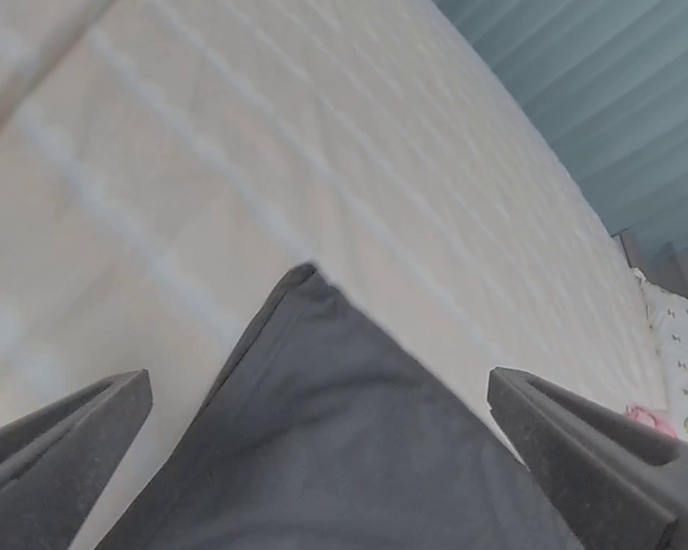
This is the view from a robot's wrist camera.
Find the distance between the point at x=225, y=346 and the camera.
19.2 cm
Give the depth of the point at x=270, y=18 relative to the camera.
32.0 cm
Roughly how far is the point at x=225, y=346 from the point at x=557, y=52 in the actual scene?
142.4 cm
